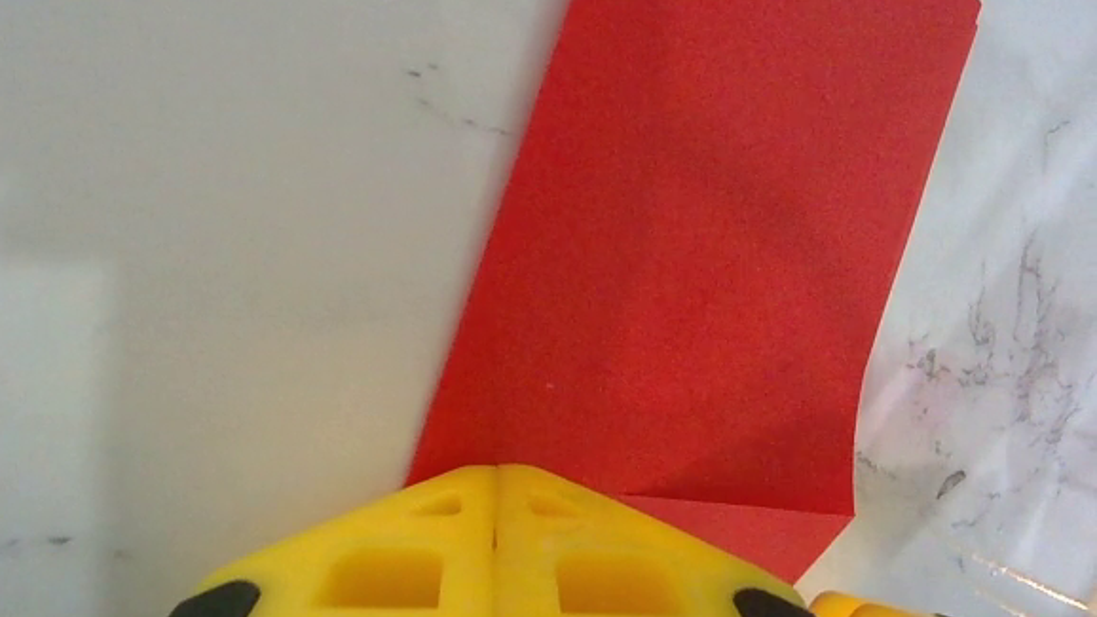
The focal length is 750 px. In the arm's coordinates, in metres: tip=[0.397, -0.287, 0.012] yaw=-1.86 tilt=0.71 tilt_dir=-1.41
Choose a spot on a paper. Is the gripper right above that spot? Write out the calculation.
Paper: pixel (718, 204)
Spot straight below the gripper: (494, 507)
Offset right in the image ≈ 0.039 m
Offset up in the image ≈ 0.036 m
Image right, in the arm's axes = (cos(yaw), sin(yaw)) = (cos(-1.86), sin(-1.86)) = (-0.285, -0.958)
Image up, in the arm's axes = (-sin(yaw), cos(yaw)) = (0.958, -0.285)
Move = offset right × image right + offset up × image up = 0.039 × (-0.285, -0.958) + 0.036 × (0.958, -0.285) = (0.023, -0.048) m
Target = tip + move = (0.397, -0.287) + (0.023, -0.048) = (0.420, -0.335) m
Distance to move = √(0.023² + (-0.048)²) = 0.053 m
Lined up (within 0.02 m)? 0.053 ≥ 0.02, so no
